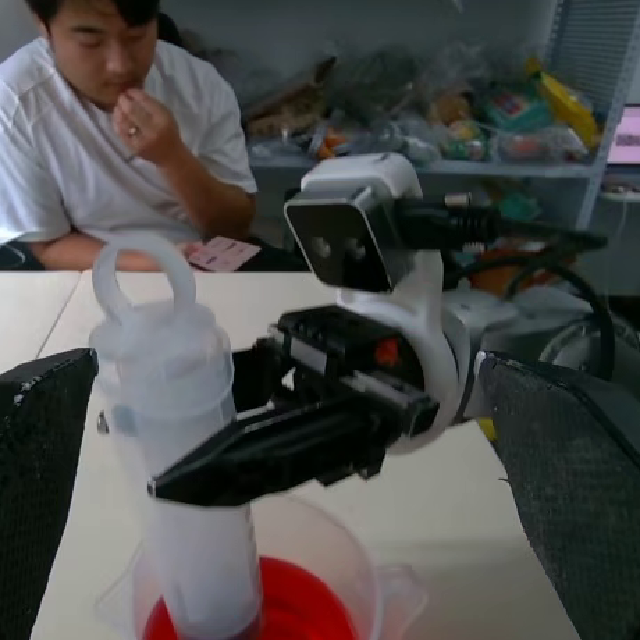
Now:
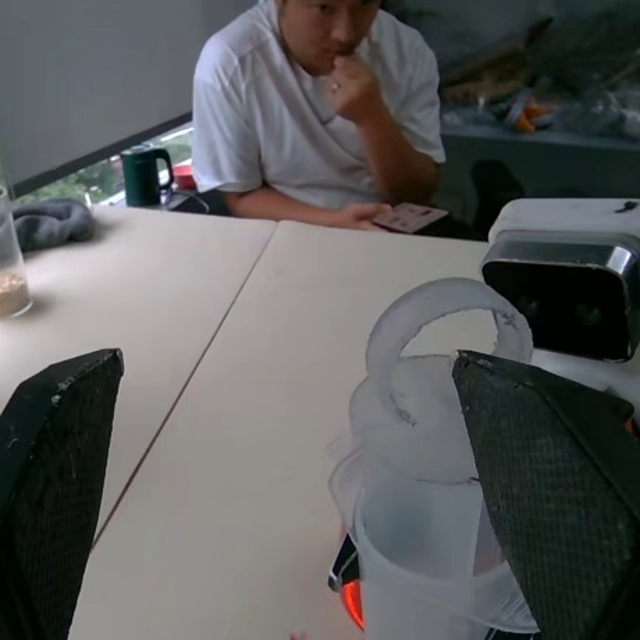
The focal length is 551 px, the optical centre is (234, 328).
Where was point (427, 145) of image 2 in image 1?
[238, 176]
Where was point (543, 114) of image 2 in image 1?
[340, 143]
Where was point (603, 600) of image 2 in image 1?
on the gripper
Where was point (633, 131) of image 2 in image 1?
[416, 155]
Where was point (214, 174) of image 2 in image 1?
[12, 224]
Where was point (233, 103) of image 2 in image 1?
[20, 145]
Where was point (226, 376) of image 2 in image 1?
hidden
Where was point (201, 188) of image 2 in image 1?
out of view
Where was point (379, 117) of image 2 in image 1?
[182, 152]
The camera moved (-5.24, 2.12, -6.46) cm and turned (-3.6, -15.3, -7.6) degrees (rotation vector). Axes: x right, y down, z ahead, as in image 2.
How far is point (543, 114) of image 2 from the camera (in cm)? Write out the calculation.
In image 1: (340, 143)
Lens distortion: small
Without the rotation = (340, 143) rotated by (3.6, 15.3, 7.6) degrees = (540, 111)
Disparity in x = 540 − 543 = -3 px, too small to triangulate
Depth ≈ 132.5 cm
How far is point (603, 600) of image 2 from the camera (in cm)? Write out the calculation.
In image 1: it moves with the camera, so can't triangulate
Depth ≈ 6.2 cm
